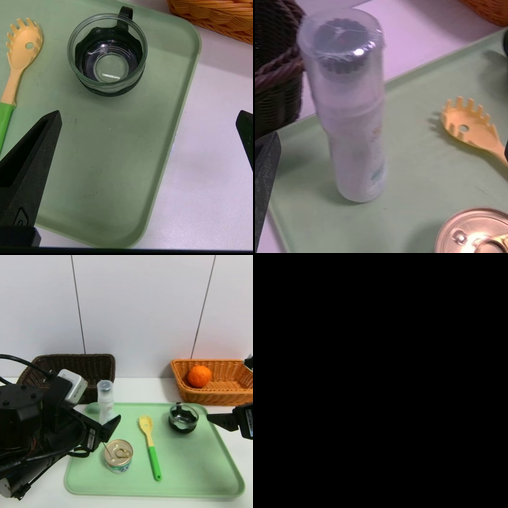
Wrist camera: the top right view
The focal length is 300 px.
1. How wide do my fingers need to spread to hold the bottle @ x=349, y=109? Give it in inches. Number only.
1.5
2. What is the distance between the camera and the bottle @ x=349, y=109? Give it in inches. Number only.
6.2
